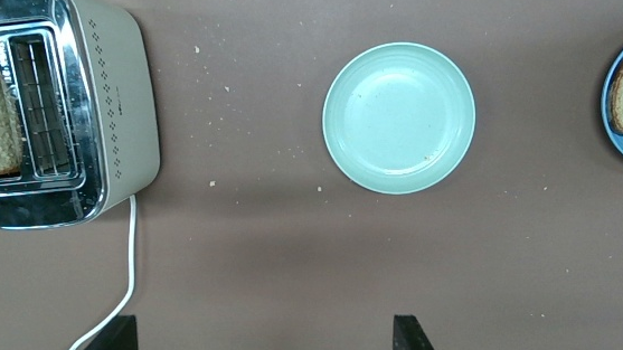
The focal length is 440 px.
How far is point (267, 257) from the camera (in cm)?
63.1
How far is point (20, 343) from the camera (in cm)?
67.4
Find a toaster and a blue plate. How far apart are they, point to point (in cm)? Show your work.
Toaster: pixel (65, 49), depth ≈ 41.1 cm
Blue plate: pixel (398, 110), depth ≈ 57.9 cm
Offset in the image plane ≈ 36.0 cm
Depth offset = 57.9 − 41.1 = 16.8 cm
Distance = √(offset in the image plane² + depth offset²) = √(36.0² + 16.8²) = 39.7 cm
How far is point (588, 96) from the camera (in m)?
0.572
